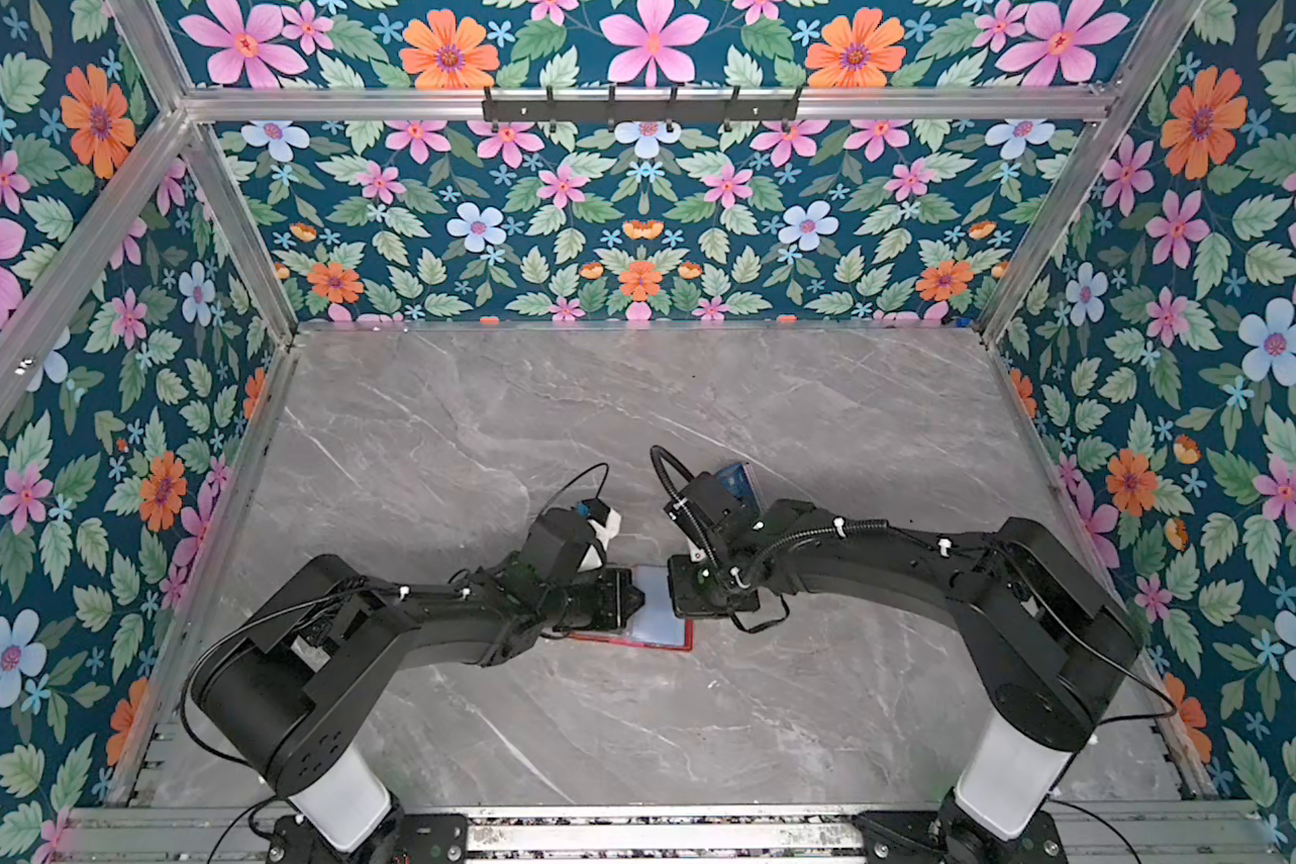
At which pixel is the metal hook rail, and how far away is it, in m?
(612, 112), 0.944 m
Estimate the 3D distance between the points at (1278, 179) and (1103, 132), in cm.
24.9
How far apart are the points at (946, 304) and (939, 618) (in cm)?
83.9
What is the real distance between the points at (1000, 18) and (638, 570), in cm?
79.7
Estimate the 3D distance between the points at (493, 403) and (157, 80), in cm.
59.8
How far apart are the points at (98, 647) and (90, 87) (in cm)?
62.7
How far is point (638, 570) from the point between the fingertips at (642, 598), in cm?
4.3
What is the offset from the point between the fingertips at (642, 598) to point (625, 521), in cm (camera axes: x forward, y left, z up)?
10.0, 1.8, 7.7
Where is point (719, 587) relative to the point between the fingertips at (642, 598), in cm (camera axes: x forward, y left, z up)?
-13.0, -7.4, 4.7
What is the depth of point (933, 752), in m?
0.824
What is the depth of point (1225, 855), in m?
0.765
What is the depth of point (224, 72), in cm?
93.2
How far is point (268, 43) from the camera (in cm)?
90.1
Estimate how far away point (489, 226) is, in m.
1.121
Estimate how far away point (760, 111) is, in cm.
93.3
